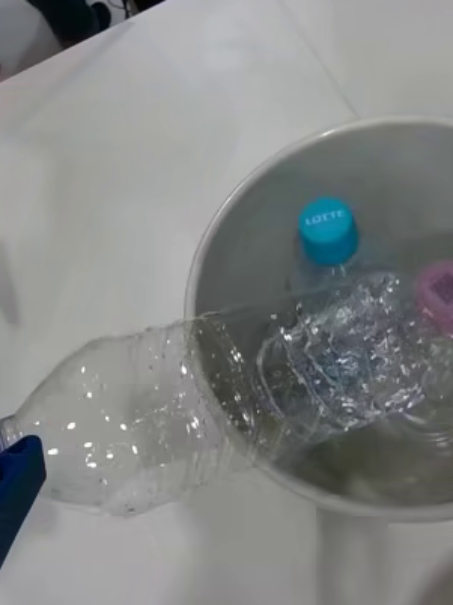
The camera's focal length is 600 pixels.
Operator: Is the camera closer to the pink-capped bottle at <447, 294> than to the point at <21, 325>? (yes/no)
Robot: Yes.
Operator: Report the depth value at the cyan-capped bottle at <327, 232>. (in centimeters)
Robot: 31.1 centimeters.
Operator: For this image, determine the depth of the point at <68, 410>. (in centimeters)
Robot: 20.4 centimeters.
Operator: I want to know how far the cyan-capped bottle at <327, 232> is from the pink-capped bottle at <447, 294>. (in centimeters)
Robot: 7.0 centimeters.
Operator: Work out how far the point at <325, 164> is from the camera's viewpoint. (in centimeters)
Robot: 33.5 centimeters.
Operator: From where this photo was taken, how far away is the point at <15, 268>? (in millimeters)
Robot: 641 millimeters.
